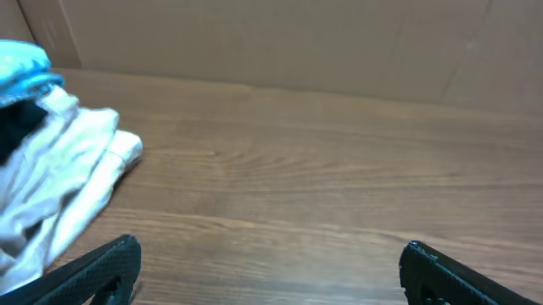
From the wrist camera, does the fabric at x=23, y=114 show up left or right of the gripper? Left, judging by the image.
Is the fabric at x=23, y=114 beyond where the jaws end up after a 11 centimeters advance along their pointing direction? yes
